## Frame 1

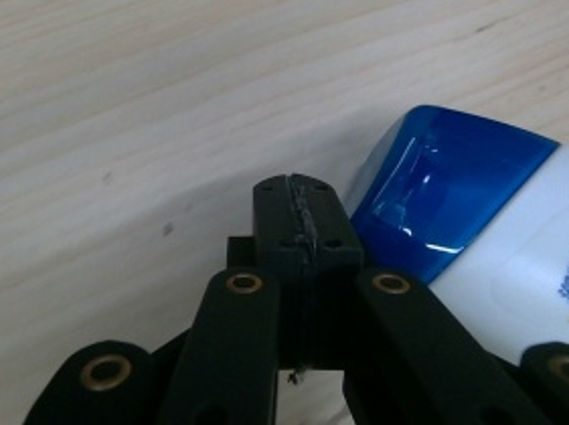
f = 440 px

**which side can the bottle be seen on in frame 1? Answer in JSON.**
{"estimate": "right"}

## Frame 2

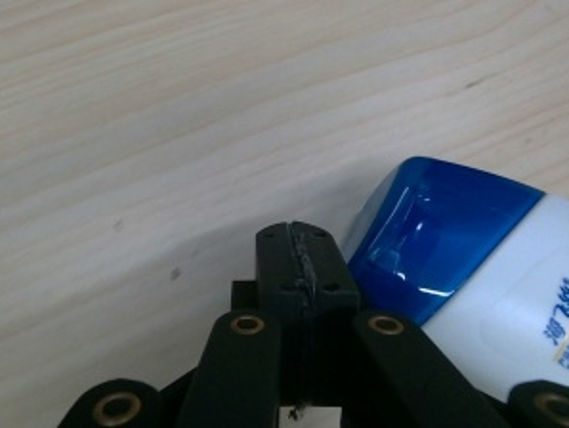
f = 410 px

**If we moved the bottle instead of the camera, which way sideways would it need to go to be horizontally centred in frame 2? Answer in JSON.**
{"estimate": "left"}

